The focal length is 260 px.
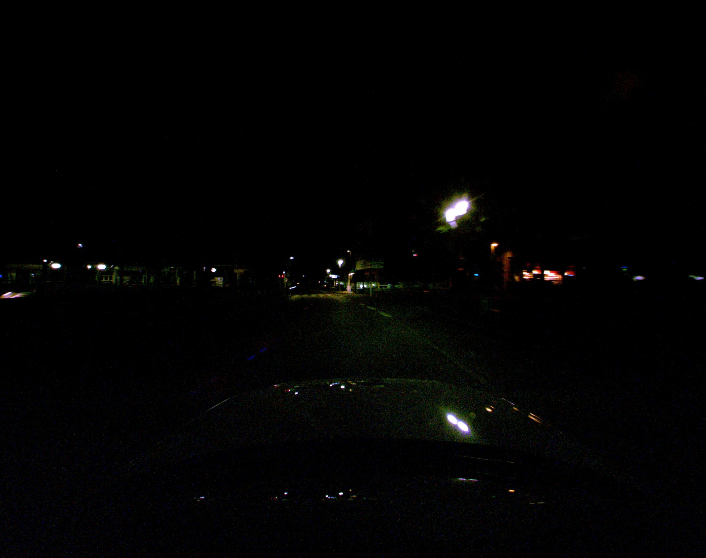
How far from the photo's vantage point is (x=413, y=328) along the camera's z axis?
7.86m

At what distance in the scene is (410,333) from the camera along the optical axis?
7171 millimetres

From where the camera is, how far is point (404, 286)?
3392 cm

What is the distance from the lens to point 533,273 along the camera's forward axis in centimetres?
3551

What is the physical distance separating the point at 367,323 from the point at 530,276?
1426 inches

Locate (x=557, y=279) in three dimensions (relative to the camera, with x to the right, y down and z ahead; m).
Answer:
(28.34, 0.34, 37.51)

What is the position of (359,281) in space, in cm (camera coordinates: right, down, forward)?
(31, 61, 3903)

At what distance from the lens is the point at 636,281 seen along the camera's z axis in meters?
9.74

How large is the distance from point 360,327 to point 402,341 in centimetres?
223

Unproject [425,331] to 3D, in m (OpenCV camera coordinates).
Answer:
(1.89, 1.51, 7.41)

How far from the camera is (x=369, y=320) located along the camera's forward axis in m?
9.65

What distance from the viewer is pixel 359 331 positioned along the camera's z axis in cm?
765

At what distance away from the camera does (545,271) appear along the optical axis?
35.8 m

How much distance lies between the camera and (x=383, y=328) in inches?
318
